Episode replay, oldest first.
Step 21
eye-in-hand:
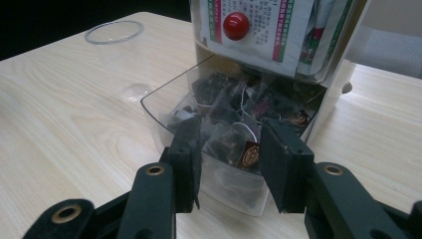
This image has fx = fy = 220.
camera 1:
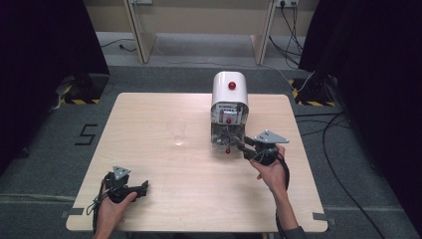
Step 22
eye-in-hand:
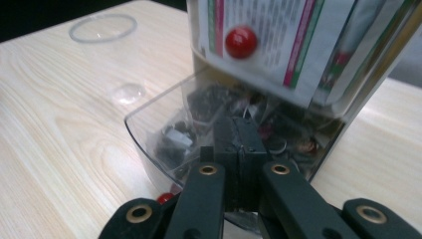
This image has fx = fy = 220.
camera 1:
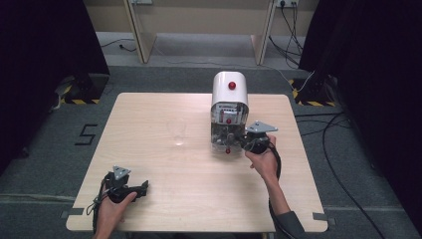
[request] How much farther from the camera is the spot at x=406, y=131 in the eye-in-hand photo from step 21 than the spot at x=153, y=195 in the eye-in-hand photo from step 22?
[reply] 0.054 m.
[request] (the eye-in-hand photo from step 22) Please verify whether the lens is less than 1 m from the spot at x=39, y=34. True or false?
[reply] True.
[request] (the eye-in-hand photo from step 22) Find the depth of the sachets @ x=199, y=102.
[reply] 0.192 m.
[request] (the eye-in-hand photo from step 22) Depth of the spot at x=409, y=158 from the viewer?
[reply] 0.229 m.
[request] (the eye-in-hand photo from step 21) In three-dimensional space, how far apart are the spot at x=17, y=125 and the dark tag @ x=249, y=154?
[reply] 0.322 m.
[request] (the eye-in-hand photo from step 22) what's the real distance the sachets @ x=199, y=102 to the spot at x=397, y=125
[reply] 0.249 m.
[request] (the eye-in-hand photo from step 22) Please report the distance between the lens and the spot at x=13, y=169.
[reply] 0.223 m.
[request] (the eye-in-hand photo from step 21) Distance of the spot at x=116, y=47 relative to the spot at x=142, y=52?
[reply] 0.041 m.
